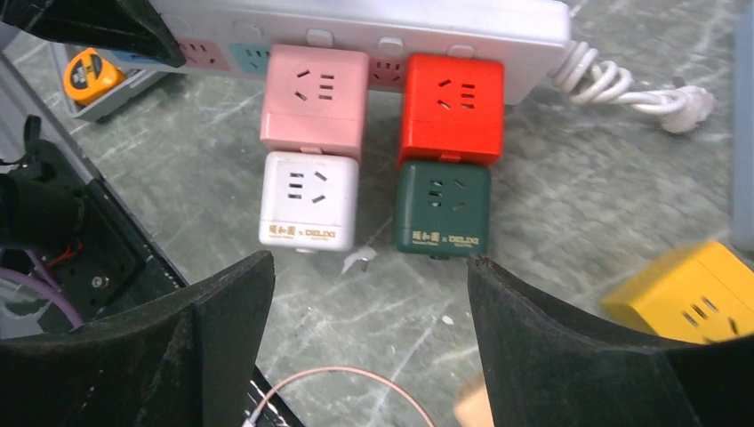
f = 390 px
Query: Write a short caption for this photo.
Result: Colourful cube adapters beside a power strip
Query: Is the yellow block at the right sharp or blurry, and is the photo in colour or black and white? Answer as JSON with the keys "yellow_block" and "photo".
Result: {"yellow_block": "blurry", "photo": "colour"}
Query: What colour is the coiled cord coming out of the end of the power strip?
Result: White
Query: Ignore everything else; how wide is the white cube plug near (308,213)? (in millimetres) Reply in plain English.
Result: I'd estimate 55 millimeters.
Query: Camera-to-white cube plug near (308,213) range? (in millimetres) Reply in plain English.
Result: That's 226 millimeters.
